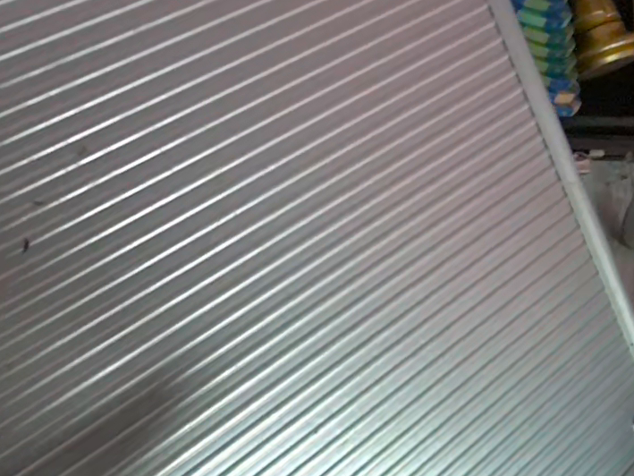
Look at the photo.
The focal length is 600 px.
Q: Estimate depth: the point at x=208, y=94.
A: 141 millimetres
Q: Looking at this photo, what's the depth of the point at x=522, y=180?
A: 184 millimetres
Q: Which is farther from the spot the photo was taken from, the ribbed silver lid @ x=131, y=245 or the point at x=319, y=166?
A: the point at x=319, y=166
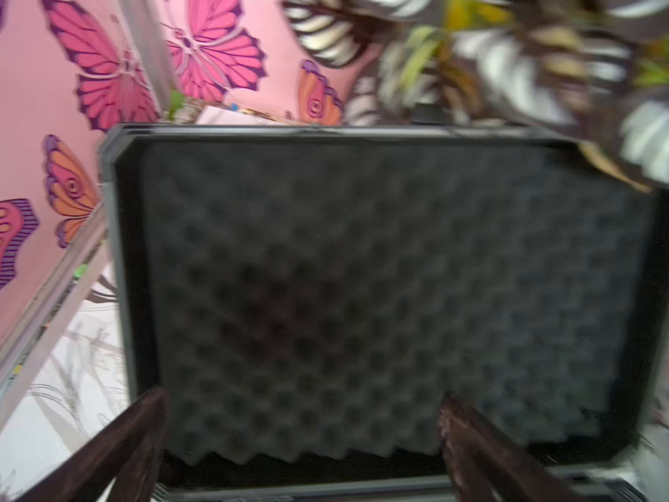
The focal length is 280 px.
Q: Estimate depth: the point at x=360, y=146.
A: 152 millimetres
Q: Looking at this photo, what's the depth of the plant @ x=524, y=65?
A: 140 millimetres
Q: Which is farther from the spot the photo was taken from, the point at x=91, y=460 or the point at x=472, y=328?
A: the point at x=472, y=328
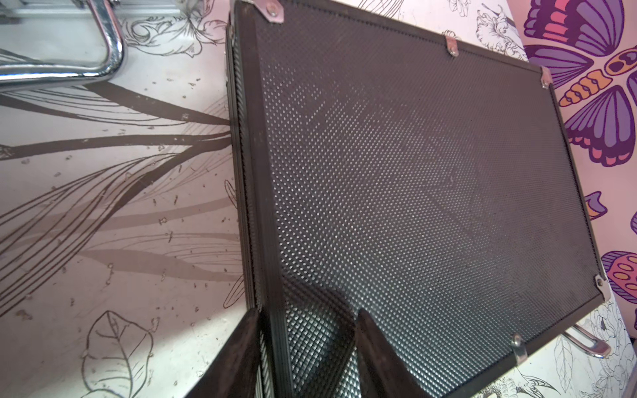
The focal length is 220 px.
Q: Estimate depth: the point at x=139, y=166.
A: 125 millimetres
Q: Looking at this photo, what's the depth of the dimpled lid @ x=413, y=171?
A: 126 millimetres
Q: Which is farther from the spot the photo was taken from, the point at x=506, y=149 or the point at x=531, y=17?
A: the point at x=531, y=17
